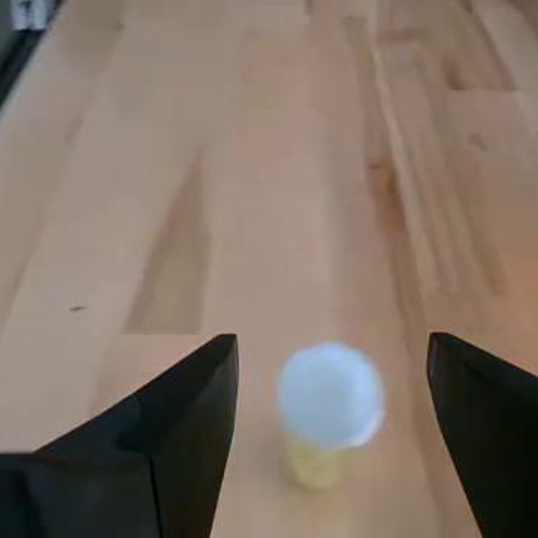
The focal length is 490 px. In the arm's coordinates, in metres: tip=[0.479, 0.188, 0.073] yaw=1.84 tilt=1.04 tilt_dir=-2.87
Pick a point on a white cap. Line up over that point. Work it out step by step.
White cap: at (331, 395)
Spot straight below the gripper: (335, 382)
Gap right in the picture: about -0.001 m
Gap up in the picture: about -0.003 m
Picture right, in the arm's axes = (cos(yaw), sin(yaw)) = (cos(1.84), sin(1.84)) = (-0.266, 0.964)
Picture up, in the arm's axes = (-sin(yaw), cos(yaw)) = (-0.964, -0.266)
Move = gap right * picture right + gap up * picture up = -0.001 * (-0.266, 0.964) + (-0.003) * (-0.964, -0.266) = (0.003, 0.000) m
Goal = tip + move = (0.479, 0.188) + (0.003, 0.000) = (0.482, 0.188) m
Distance to move = sqrt(0.003^2 + 0.000^2) = 0.003 m
Lined up before the move (within 0.02 m)? 0.003 < 0.02, so yes
